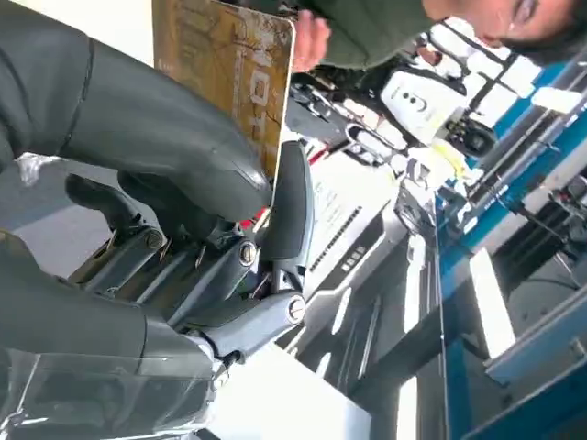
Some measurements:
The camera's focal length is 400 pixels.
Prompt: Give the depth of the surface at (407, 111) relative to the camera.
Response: ~212 cm.

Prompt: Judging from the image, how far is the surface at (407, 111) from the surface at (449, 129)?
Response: ~25 cm.

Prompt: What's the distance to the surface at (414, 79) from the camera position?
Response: ~206 cm.

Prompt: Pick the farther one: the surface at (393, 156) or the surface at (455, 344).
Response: The surface at (455, 344).

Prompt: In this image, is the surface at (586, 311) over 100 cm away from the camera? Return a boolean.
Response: True

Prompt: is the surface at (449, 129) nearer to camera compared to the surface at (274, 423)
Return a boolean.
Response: True

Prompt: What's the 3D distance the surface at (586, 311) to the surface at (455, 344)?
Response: ~88 cm.

